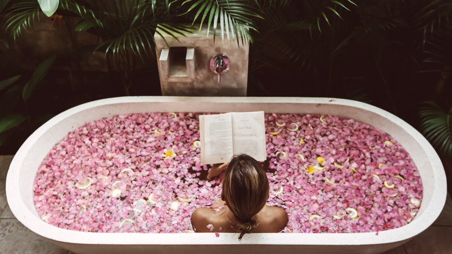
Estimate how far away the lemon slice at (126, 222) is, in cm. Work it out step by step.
Endpoints: (119, 225), (134, 221)
Actual span ≈ 9.1 cm
Span in the image = sqrt((134 - 119)^2 + (225 - 221)^2) = 16 px
Focal length ≈ 340 px
Distance from the camera = focal length * actual span / span in the image = 340 * 9.1 / 16 = 193.4 cm
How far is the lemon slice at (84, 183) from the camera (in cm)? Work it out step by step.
Endpoints: (77, 188), (91, 178)
Actual span ≈ 10.4 cm
Span in the image = sqrt((91 - 77)^2 + (188 - 178)^2) = 17 px
Distance from the camera = focal length * actual span / span in the image = 340 * 10.4 / 17 = 208.0 cm
